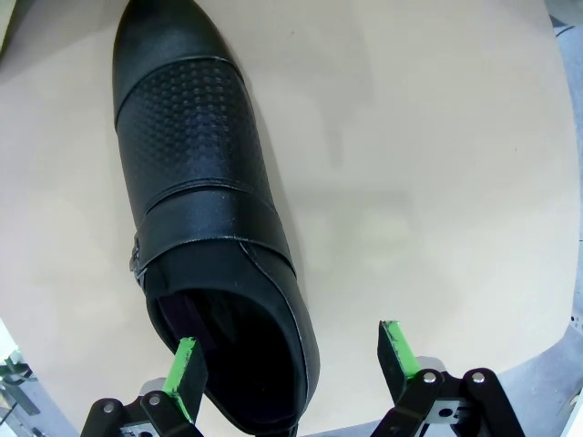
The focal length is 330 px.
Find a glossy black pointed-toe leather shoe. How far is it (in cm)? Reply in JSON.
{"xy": [213, 268], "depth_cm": 12.1}
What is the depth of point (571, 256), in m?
0.231
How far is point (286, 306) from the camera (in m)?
0.142
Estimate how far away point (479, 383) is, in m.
0.083
